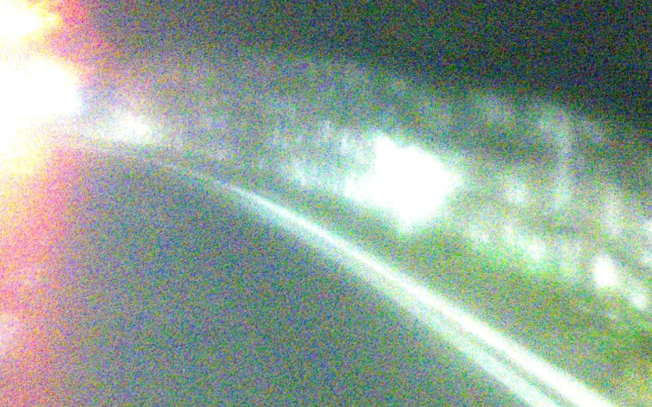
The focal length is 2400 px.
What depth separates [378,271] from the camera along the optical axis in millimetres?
21842

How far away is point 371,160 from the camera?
25347 millimetres

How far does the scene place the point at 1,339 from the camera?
15.2 m

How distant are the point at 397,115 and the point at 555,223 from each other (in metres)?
5.53

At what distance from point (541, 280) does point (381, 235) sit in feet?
24.6

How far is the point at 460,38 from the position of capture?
46.4 metres

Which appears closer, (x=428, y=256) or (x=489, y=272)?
(x=489, y=272)

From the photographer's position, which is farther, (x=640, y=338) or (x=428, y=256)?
(x=428, y=256)

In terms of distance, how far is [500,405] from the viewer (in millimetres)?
12218

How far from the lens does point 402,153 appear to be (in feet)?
83.3

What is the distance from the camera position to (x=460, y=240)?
2317 cm

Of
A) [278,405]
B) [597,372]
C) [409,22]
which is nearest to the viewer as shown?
[278,405]

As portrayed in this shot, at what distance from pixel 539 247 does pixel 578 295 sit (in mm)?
3952

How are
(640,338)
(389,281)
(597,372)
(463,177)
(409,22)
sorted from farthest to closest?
(409,22) → (463,177) → (389,281) → (640,338) → (597,372)

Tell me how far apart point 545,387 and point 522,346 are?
144 centimetres

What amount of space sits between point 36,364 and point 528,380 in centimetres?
290

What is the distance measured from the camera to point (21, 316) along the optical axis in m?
17.2

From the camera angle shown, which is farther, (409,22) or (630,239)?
(409,22)

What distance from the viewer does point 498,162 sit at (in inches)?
996

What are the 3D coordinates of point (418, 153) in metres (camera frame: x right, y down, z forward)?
(0.97, -0.53, 25.35)

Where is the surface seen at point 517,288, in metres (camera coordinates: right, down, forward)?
(1.43, 0.63, 17.97)

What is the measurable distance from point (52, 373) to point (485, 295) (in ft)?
16.1

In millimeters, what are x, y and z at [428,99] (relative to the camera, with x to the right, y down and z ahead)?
(1077, -1090, 25372)
